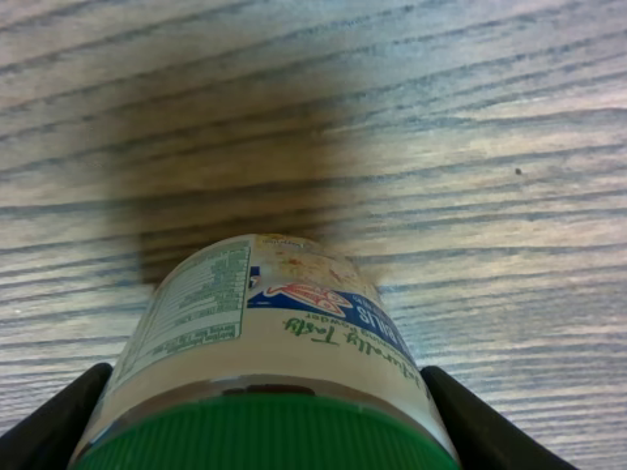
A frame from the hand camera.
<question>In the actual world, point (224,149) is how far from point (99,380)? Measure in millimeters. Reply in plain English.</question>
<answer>distance from point (224,149) to point (99,380) is roughly 59 millimetres</answer>
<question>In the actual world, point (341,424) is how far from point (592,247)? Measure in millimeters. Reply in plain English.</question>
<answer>distance from point (341,424) to point (592,247) is roughly 101 millimetres</answer>
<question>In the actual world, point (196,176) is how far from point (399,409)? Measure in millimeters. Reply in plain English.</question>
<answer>distance from point (196,176) to point (399,409) is roughly 71 millimetres</answer>
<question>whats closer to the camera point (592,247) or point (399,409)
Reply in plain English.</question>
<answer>Between point (399,409) and point (592,247), the nearer to the camera turns out to be point (399,409).</answer>
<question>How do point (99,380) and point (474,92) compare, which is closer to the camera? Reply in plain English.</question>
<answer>Comparing point (99,380) and point (474,92), the smaller distance from the camera belongs to point (99,380).</answer>
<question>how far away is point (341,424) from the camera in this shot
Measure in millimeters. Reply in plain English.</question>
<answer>The range from the camera to point (341,424) is 56 millimetres.</answer>
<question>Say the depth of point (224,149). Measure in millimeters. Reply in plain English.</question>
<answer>The picture puts point (224,149) at a depth of 103 millimetres.</answer>
